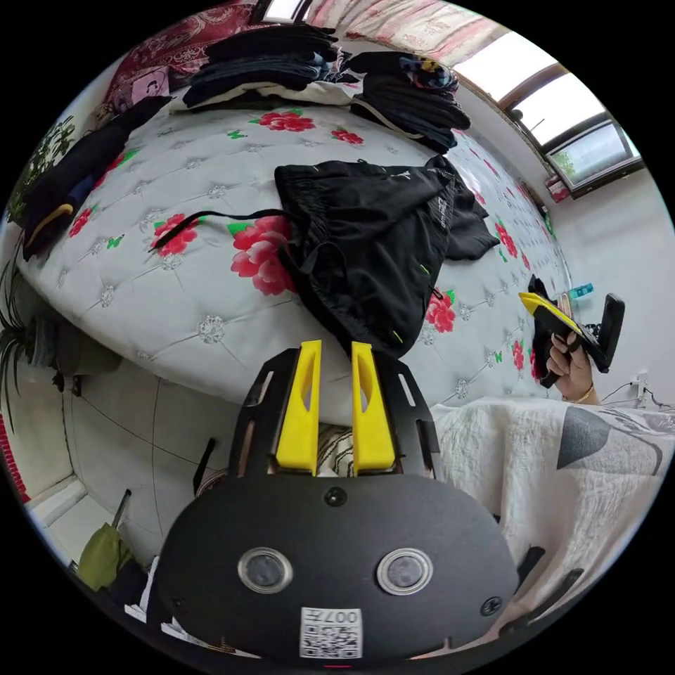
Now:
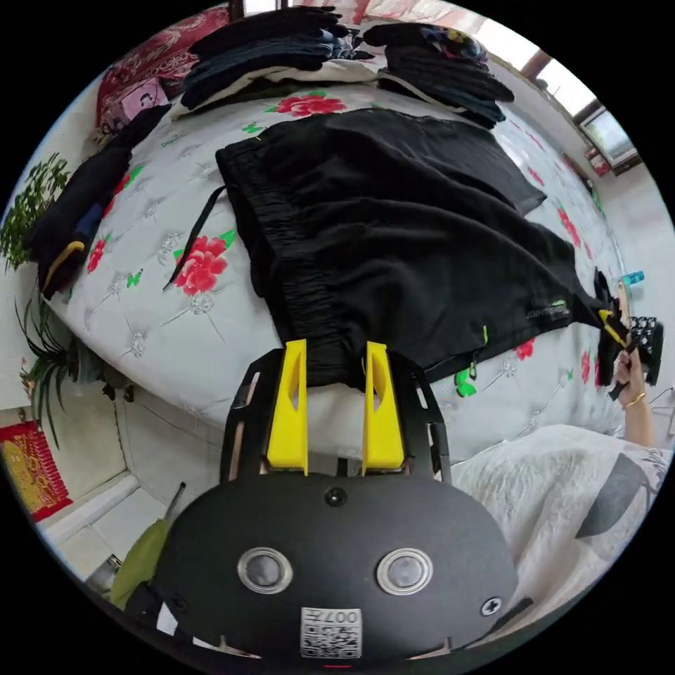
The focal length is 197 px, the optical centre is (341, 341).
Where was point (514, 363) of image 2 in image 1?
[432, 333]
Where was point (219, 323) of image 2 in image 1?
[183, 278]
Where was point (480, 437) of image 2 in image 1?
hidden
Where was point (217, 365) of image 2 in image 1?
[175, 312]
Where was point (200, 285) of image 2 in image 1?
[173, 249]
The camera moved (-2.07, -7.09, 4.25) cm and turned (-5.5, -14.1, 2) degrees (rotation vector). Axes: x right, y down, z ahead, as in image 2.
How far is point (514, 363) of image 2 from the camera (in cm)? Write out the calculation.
In image 1: (432, 333)
Lens distortion: too large to triangulate
Depth by eye ≈ 19.3 cm
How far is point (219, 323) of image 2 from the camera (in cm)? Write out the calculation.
In image 1: (183, 278)
Lens distortion: too large to triangulate
Depth by eye ≈ 17.5 cm
